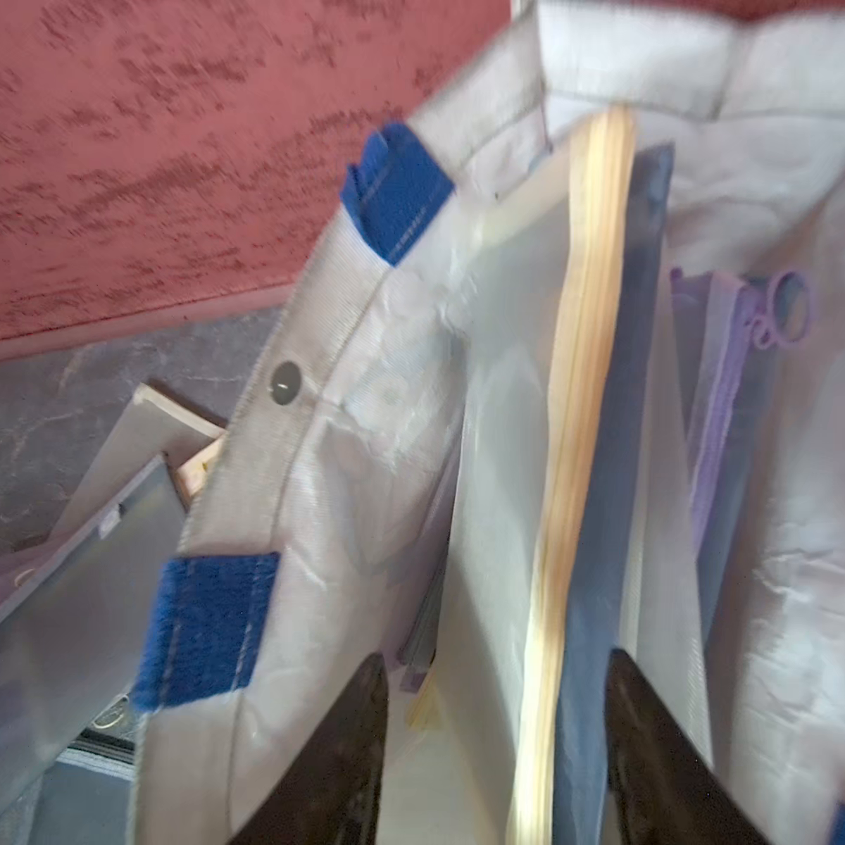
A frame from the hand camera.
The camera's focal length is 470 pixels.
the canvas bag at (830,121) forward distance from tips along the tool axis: 0.134 m
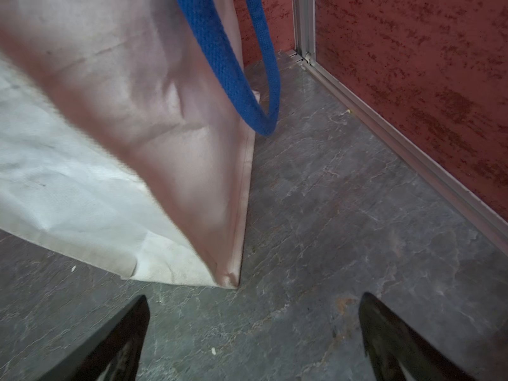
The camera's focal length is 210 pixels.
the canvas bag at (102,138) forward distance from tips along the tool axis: 0.030 m
